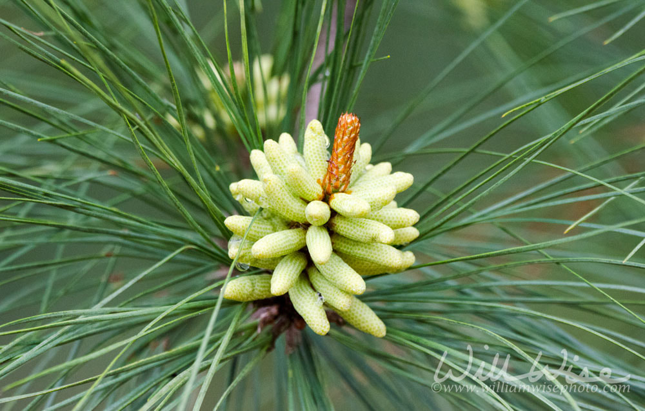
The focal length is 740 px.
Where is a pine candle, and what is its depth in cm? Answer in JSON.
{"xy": [320, 225], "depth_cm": 20.4}
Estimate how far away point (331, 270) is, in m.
0.200
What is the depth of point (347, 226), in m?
0.203
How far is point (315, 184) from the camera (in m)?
0.203
